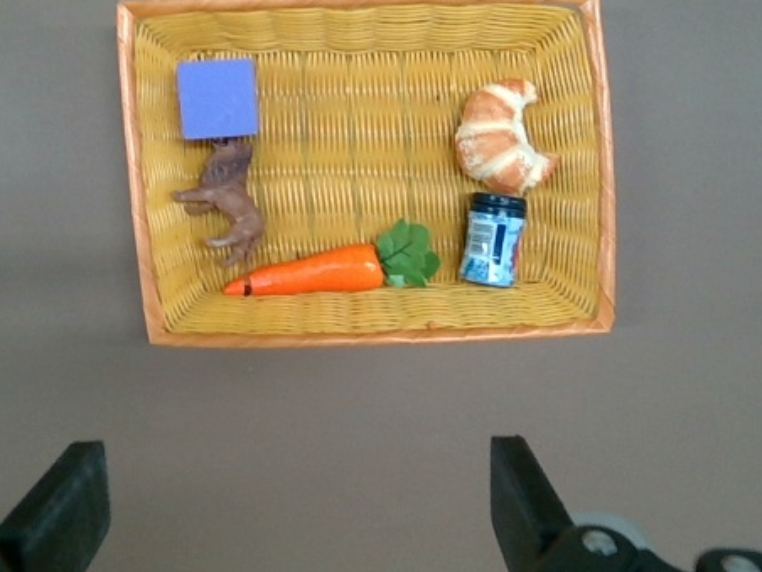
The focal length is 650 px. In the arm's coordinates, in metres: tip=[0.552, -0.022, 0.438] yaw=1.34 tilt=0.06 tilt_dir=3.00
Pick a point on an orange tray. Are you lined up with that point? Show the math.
Orange tray: at (358, 2)
Spot straight below the gripper: (330, 250)
Offset right in the picture ≈ 0.026 m
Offset up in the picture ≈ 0.202 m
Picture right, in the arm's axes = (cos(yaw), sin(yaw)) = (cos(1.34), sin(1.34)) = (0.229, 0.973)
Picture up, in the arm's axes = (-sin(yaw), cos(yaw)) = (-0.973, 0.229)
Move = offset right × picture right + offset up × picture up = 0.026 × (0.229, 0.973) + 0.202 × (-0.973, 0.229) = (-0.191, 0.072) m
Target = tip + move = (0.552, -0.022) + (-0.191, 0.072) = (0.361, 0.050) m
Length of the move = √((-0.191)² + 0.072²) = 0.204 m
Lined up (within 0.02 m)? 0.204 ≥ 0.02, so no
